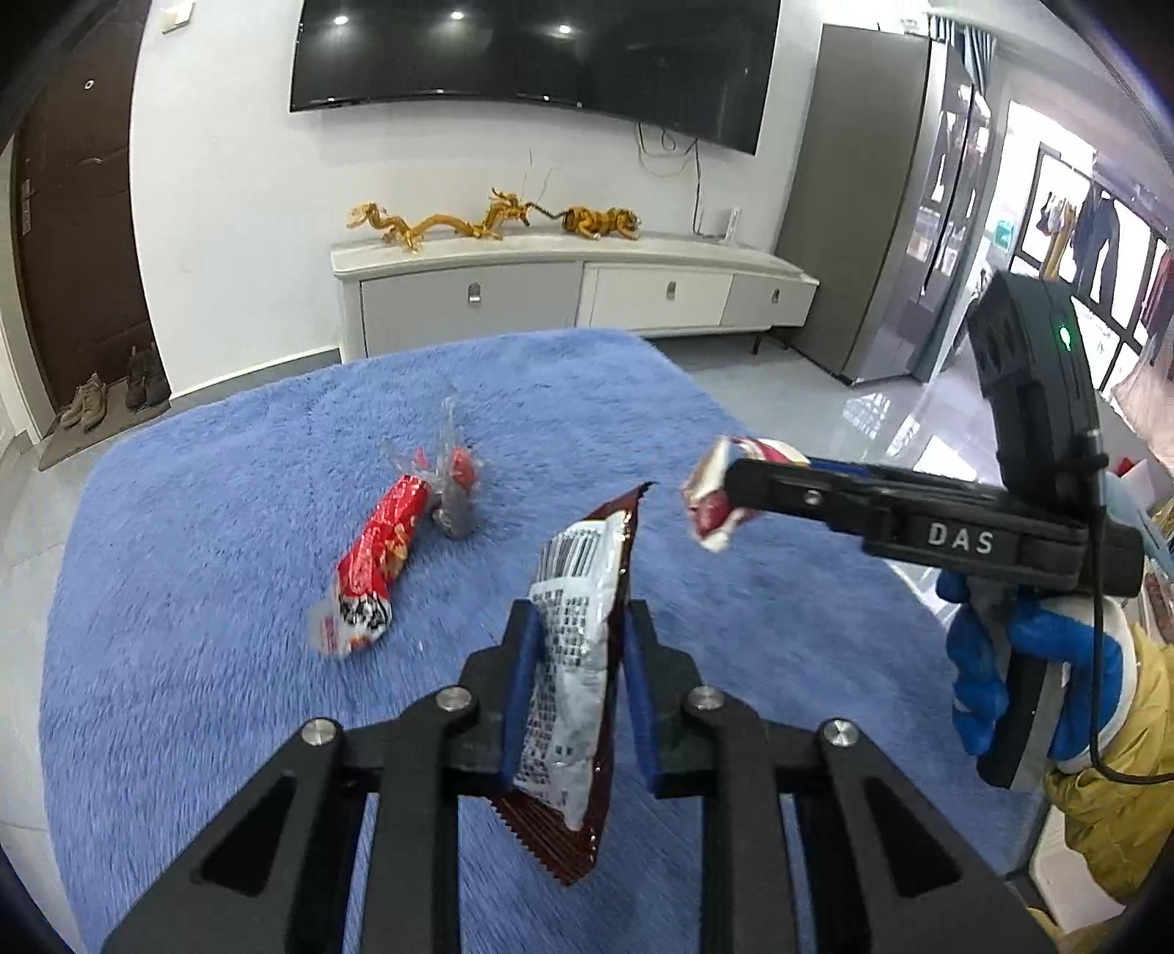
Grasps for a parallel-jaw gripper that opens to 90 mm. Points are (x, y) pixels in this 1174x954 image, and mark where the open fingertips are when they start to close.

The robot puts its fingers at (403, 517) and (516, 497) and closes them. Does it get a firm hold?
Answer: Yes

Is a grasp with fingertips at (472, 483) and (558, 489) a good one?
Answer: No

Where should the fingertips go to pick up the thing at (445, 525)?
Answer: [[422, 539], [489, 468]]

